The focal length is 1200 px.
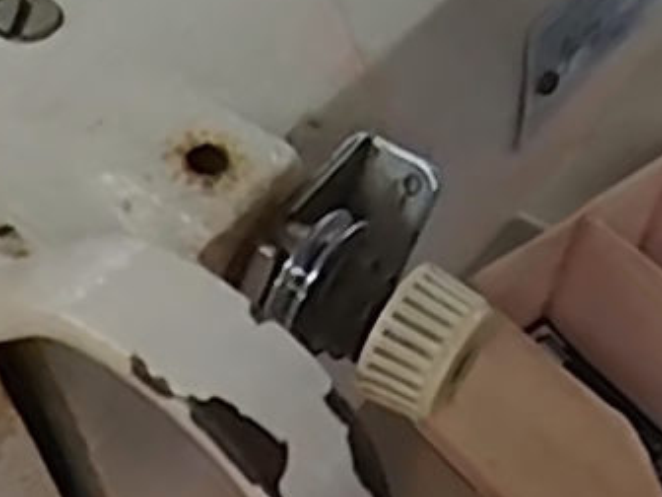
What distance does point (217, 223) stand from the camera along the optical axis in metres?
0.11

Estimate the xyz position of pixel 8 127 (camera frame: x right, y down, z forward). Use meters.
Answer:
(-0.032, -0.012, 0.118)

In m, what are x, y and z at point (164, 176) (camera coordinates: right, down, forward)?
(-0.016, -0.007, 0.116)

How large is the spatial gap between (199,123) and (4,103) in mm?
19

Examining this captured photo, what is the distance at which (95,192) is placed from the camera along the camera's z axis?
0.376ft

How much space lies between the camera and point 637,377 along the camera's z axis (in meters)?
0.35

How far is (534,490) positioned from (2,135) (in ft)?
0.80

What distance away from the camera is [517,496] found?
1.111ft

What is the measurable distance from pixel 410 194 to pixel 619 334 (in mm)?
232

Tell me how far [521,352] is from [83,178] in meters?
0.21

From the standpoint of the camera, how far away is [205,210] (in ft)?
0.38

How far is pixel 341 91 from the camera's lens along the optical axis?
134 mm

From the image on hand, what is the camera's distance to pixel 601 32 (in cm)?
18.7

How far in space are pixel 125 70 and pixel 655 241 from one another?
0.29 m

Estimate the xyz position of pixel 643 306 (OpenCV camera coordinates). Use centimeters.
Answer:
(8.7, 1.6, 33.6)

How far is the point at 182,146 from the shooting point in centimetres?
11.9

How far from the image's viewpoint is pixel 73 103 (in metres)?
0.12

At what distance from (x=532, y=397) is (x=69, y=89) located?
0.21 m
